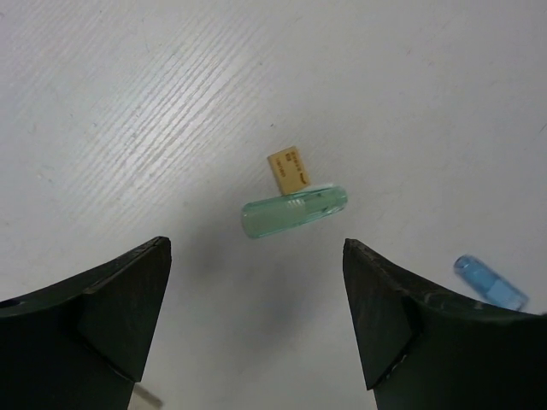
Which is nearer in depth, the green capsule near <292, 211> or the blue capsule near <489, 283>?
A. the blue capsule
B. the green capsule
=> B
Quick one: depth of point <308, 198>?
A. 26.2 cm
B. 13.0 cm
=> A
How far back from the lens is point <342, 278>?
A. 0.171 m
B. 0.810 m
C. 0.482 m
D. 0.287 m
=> D
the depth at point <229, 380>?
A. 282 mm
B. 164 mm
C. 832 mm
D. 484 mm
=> A
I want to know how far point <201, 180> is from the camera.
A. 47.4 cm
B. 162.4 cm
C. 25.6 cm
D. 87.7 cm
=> C
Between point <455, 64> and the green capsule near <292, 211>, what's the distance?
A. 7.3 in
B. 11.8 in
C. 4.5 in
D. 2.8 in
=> A
